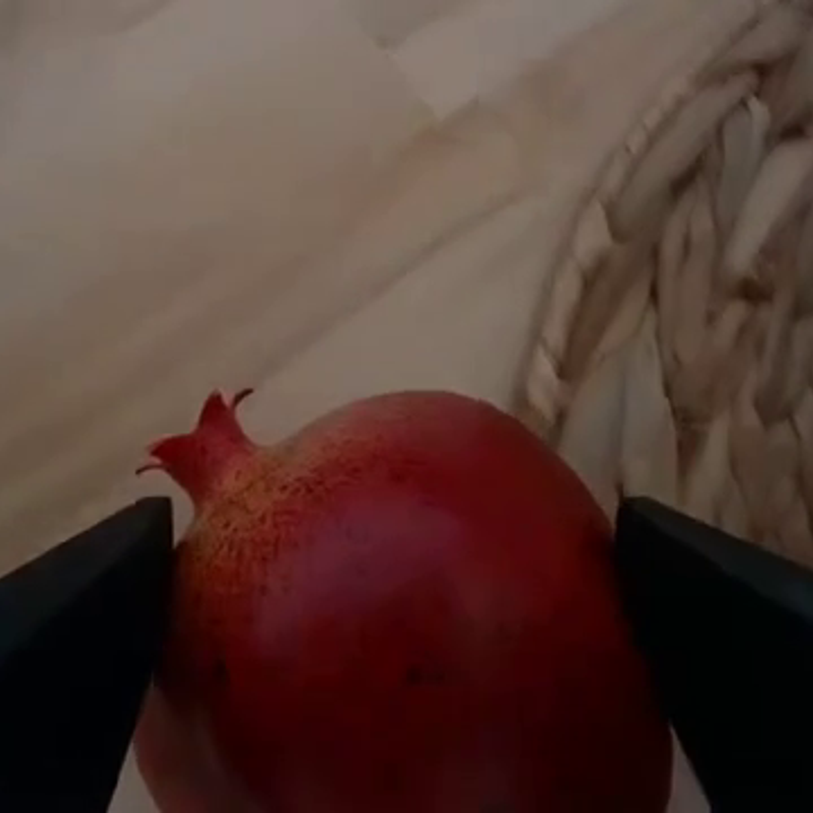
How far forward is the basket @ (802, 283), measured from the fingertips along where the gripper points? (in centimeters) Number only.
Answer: 5.1
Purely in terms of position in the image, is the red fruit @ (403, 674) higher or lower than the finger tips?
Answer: Lower
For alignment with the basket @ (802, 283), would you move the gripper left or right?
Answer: right
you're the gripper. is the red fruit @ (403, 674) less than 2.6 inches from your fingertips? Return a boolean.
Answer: True
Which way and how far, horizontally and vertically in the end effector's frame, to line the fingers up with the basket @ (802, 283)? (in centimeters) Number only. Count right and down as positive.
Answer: (8.4, -2.9)
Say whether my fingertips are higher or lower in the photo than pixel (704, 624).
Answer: Higher
